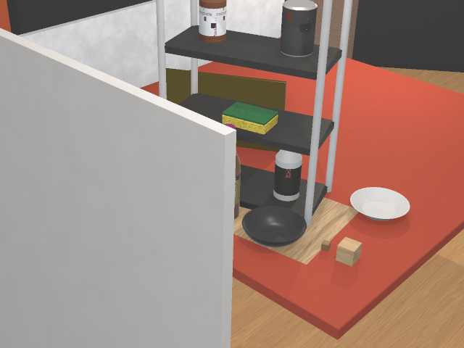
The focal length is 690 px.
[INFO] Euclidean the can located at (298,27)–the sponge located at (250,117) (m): 0.24
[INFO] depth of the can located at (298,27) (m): 1.47
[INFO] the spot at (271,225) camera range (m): 1.60
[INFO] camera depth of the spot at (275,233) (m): 1.57
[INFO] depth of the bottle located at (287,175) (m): 1.63
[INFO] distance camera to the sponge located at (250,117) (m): 1.58
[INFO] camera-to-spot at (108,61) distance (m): 2.14
